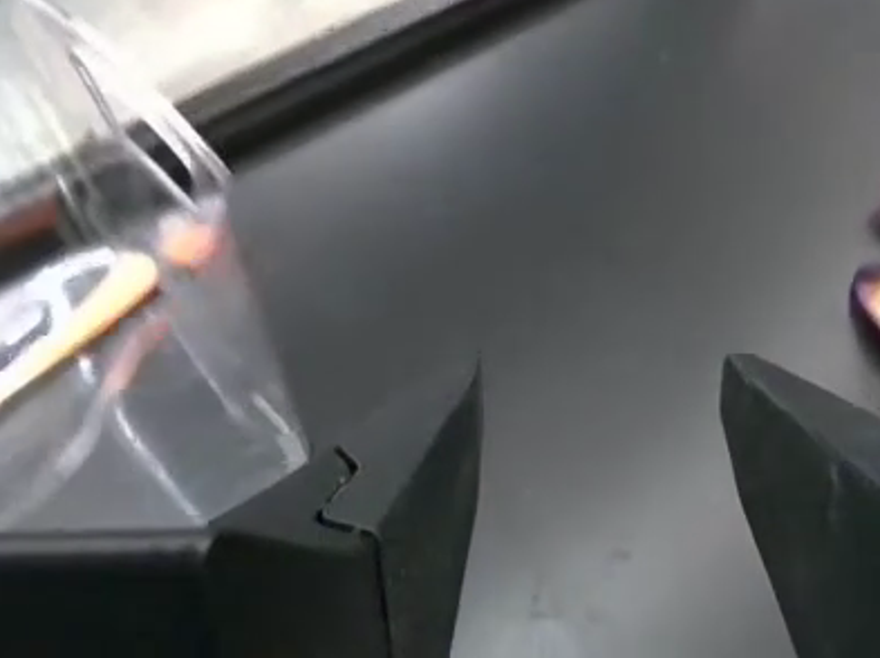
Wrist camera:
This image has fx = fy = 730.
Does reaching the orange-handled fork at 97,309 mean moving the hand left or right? left
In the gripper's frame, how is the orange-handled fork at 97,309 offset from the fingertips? left by 16.4 centimetres, down by 4.6 centimetres, forward by 13.3 centimetres
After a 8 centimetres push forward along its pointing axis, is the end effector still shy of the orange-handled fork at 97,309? yes
